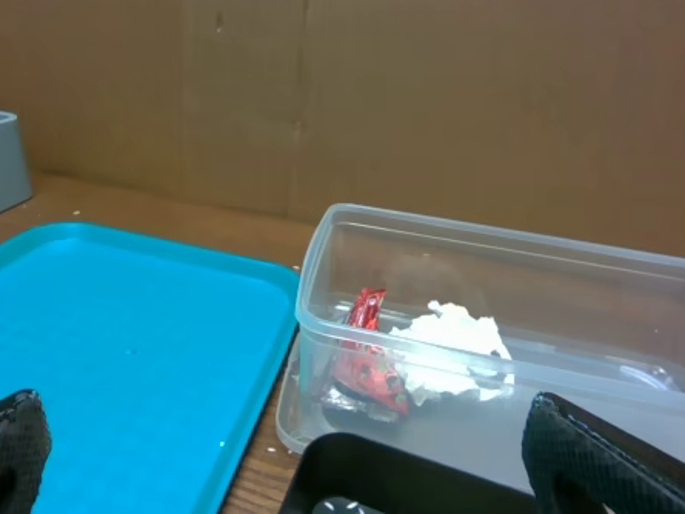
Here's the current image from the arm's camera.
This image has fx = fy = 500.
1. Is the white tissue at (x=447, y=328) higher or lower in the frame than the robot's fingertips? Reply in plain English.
The white tissue at (x=447, y=328) is higher in the frame.
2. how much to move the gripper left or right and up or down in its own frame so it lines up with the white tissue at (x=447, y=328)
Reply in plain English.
The in-plane displacement from the gripper axis to the white tissue at (x=447, y=328) amounts to 0.123 meters right and 0.152 meters down.
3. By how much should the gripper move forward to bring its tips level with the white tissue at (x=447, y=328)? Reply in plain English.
Measured along the approach axis, the fingertips are short of the white tissue at (x=447, y=328) by 0.246 meters.
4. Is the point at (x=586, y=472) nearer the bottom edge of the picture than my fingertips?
Yes.
